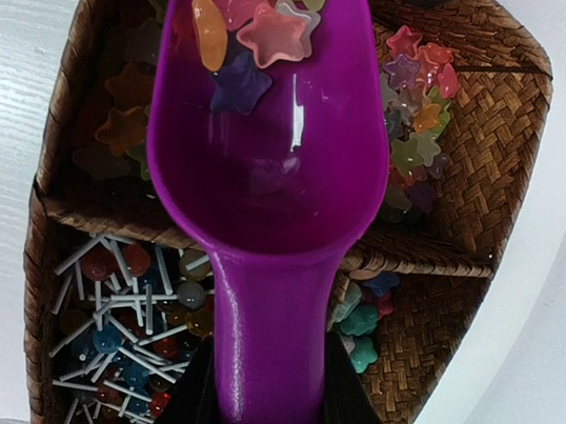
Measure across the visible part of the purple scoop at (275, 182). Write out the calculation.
Real span ≈ 4.9 cm
Opposite edges: (157, 191), (387, 175)
Span in pixels = √((387 - 157)² + (191 - 175)²) = 231 px
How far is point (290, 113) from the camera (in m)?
0.106
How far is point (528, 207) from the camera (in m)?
0.278
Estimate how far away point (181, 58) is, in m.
0.091
